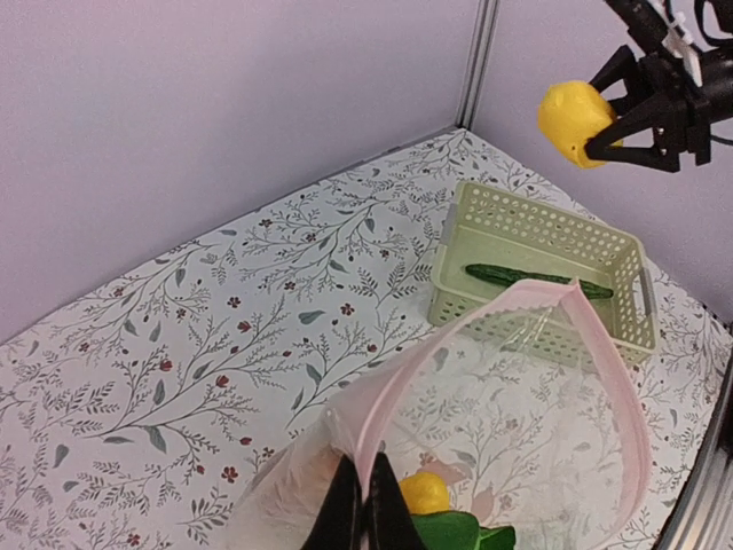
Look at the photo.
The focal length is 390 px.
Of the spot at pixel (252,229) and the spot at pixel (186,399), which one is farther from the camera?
The spot at pixel (252,229).
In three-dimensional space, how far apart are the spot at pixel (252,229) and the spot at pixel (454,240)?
Roughly 29 centimeters.
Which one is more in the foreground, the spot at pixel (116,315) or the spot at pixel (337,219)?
The spot at pixel (116,315).
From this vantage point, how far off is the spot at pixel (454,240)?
Roughly 56 centimeters.
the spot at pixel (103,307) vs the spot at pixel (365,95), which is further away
The spot at pixel (365,95).
